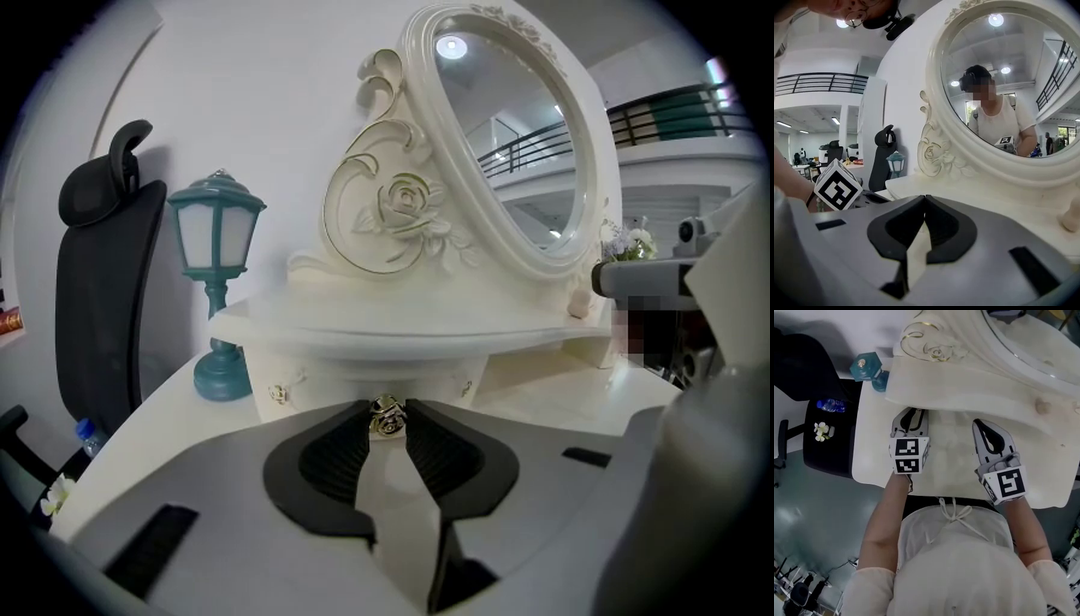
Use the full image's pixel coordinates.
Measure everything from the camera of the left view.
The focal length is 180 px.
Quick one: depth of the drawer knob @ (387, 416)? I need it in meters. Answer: From the viewpoint of this photo, the drawer knob @ (387, 416) is 0.098 m away.
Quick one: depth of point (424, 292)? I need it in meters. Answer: From the viewpoint of this photo, point (424, 292) is 0.218 m away.
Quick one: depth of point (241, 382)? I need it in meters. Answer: From the viewpoint of this photo, point (241, 382) is 0.136 m away.
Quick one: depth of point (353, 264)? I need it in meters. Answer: From the viewpoint of this photo, point (353, 264) is 0.188 m away.
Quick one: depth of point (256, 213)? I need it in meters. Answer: From the viewpoint of this photo, point (256, 213) is 0.116 m away.
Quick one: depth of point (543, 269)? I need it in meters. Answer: From the viewpoint of this photo, point (543, 269) is 0.247 m away.
